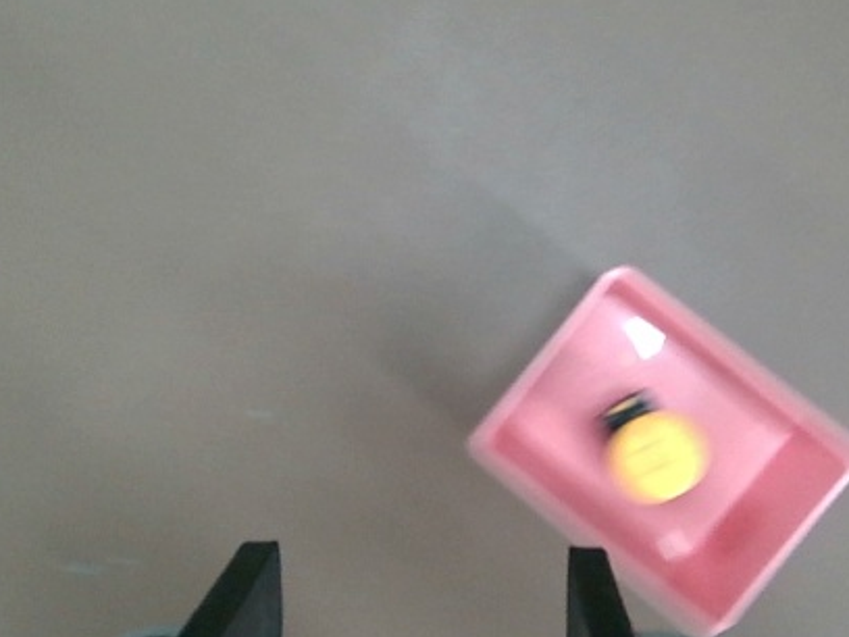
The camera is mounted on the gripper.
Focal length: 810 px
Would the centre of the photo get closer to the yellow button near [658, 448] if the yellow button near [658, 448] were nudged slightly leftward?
yes
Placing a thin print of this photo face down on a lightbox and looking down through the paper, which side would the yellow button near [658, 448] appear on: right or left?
left
